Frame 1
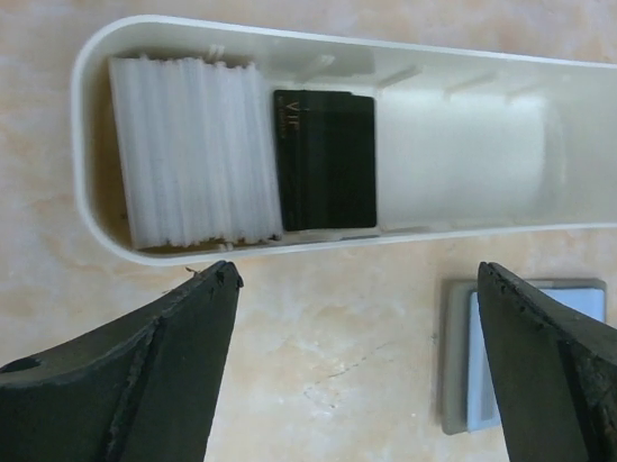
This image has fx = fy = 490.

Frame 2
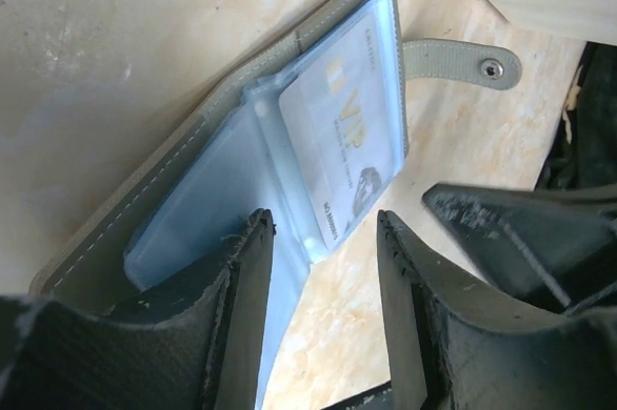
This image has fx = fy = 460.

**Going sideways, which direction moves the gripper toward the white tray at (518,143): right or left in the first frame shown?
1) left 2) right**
2

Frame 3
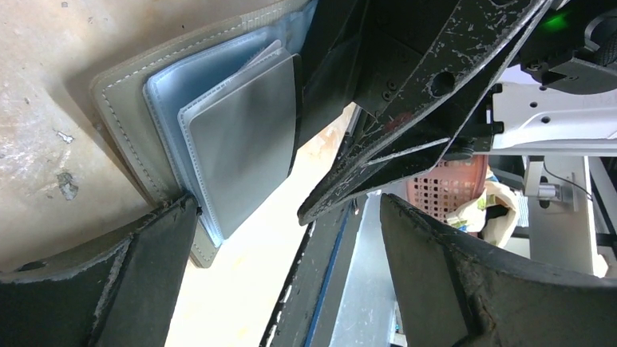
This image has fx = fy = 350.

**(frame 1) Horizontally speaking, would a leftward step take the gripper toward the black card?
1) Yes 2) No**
1

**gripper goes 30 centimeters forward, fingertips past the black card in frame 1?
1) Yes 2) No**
1

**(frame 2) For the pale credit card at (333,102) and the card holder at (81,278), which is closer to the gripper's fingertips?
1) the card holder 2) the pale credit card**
2

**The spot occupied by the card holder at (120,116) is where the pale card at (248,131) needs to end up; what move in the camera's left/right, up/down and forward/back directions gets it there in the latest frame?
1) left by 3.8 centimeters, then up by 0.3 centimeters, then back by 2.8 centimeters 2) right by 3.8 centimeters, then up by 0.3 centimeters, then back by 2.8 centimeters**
1

